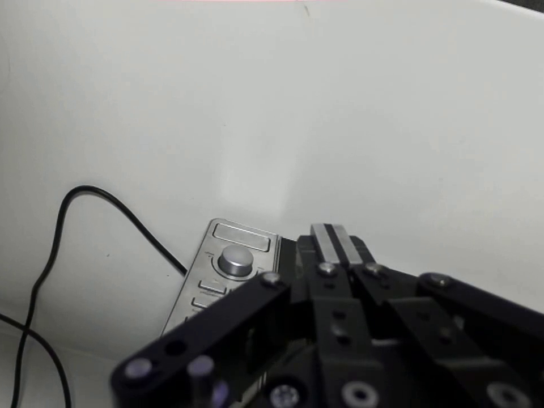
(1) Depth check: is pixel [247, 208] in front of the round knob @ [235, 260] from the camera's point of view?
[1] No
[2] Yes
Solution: 1
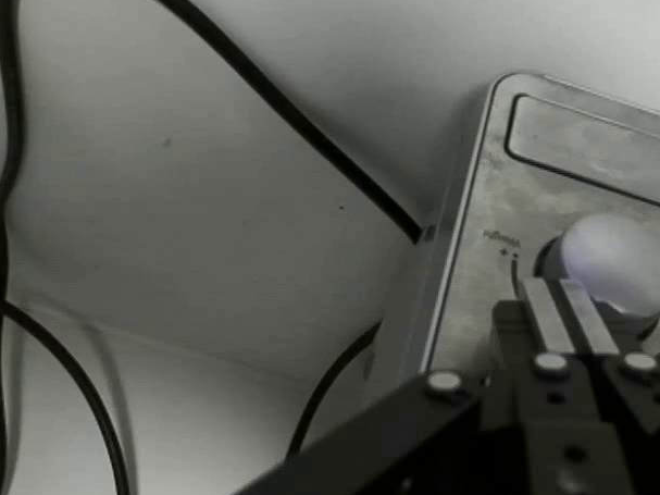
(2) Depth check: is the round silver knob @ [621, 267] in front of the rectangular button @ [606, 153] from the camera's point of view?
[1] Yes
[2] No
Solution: 1
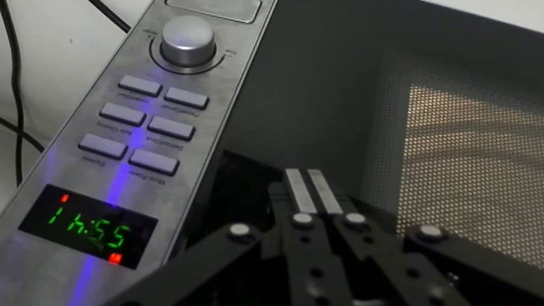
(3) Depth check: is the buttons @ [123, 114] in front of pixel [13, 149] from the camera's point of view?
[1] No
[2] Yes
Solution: 2
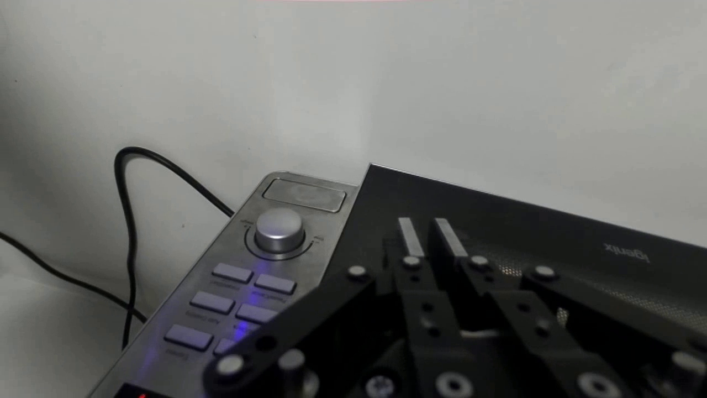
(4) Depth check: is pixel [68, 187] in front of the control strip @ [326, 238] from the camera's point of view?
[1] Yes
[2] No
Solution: 2
